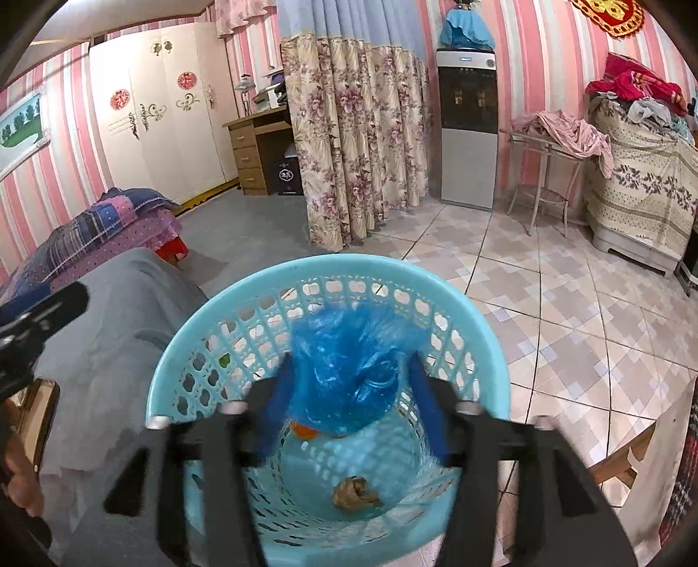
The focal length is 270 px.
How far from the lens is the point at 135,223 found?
91.8 centimetres

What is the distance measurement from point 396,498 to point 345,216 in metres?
1.046

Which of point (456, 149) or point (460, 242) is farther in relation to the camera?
point (456, 149)

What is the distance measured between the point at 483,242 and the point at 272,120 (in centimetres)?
175.2

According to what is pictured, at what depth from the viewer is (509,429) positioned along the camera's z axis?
6.5 centimetres

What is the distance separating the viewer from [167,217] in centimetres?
103.8

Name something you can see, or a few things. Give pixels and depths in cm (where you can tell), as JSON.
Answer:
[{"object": "brown crumpled scrap", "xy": [356, 493], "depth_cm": 24.2}, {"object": "light blue plastic basket", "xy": [331, 266], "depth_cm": 25.9}, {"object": "crumpled blue plastic bag", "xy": [349, 374], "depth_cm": 11.9}, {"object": "orange lid", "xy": [302, 429]}]

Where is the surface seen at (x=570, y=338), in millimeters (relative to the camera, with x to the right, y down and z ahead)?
(754, 177, 677)

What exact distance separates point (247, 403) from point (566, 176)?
1.969 metres

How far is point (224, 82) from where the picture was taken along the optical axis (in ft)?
6.873

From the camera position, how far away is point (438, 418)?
7.4 centimetres

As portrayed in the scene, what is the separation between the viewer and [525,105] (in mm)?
1157

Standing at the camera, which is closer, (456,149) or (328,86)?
(328,86)

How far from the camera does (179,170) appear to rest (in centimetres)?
210.5

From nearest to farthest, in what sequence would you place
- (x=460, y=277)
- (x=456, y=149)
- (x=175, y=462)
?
1. (x=175, y=462)
2. (x=460, y=277)
3. (x=456, y=149)

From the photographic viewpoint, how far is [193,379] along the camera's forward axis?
0.632 ft

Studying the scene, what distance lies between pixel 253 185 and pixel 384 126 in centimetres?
150.1

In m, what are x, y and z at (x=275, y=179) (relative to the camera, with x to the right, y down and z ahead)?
(-0.633, -0.903, 2.088)
